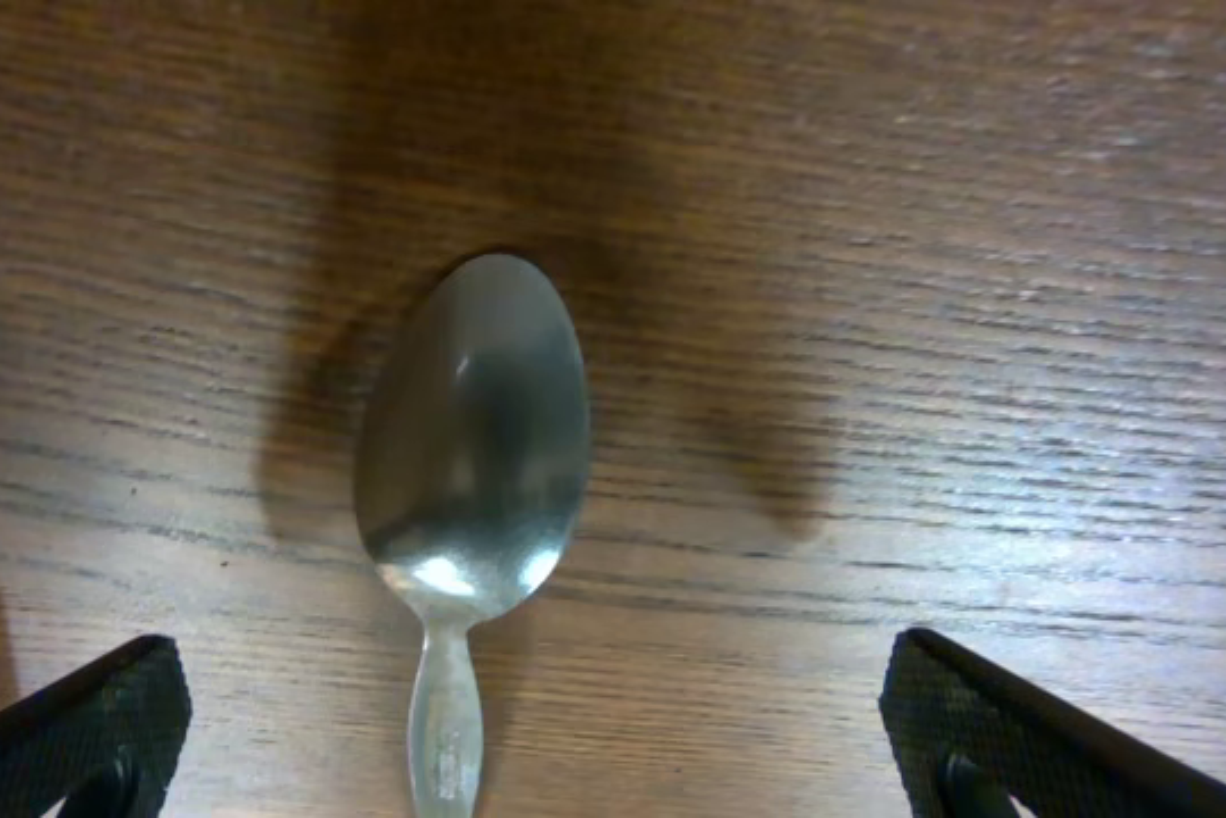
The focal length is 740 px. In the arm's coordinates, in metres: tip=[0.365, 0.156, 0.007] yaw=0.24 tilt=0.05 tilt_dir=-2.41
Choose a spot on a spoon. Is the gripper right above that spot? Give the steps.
Spoon: pixel (475, 428)
Where the gripper would land: (539, 586)
Gap right in the picture ≈ -0.007 m
Gap up in the picture ≈ 0.033 m
Picture right, in the arm's axes = (cos(yaw), sin(yaw)) = (cos(0.24), sin(0.24)) = (0.971, 0.238)
Picture up, in the arm's axes = (-sin(yaw), cos(yaw)) = (-0.238, 0.971)
Move = gap right * picture right + gap up * picture up = -0.007 * (0.971, 0.238) + 0.033 * (-0.238, 0.971) = (-0.015, 0.030) m
Target = tip + move = (0.365, 0.156) + (-0.015, 0.030) = (0.350, 0.186) m
Distance to move = sqrt((-0.015)^2 + 0.030^2) = 0.034 m
Lined up (within 0.02 m)? 0.034 >= 0.02, so no
